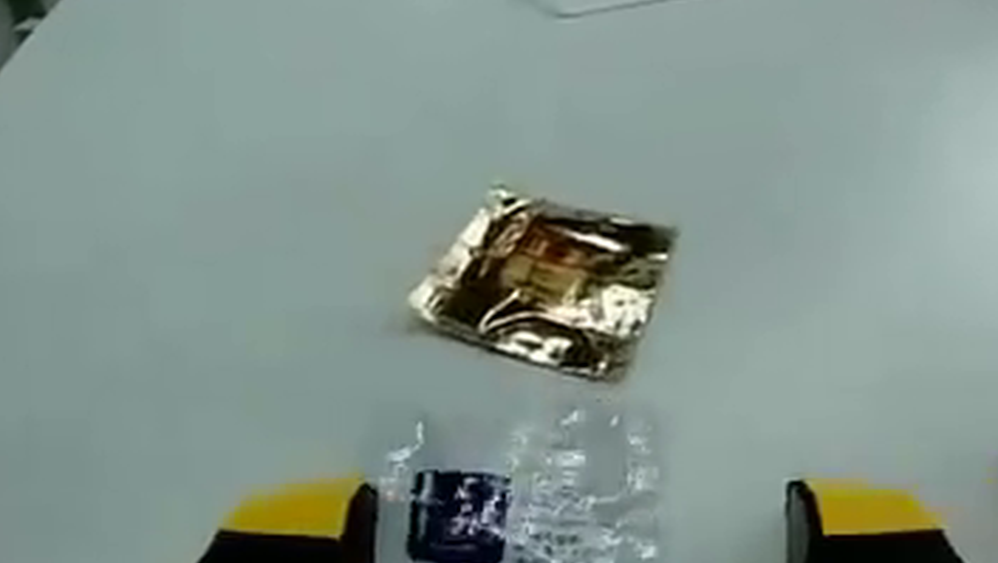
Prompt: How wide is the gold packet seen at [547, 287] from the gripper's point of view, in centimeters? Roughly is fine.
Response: ~6 centimeters

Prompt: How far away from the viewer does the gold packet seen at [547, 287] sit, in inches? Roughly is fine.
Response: ~7 inches

